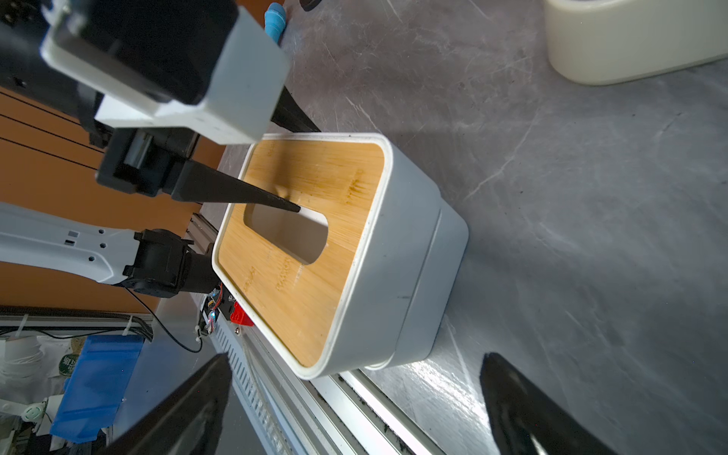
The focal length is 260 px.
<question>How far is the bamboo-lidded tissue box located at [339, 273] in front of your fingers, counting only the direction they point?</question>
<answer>around 0.05 m</answer>
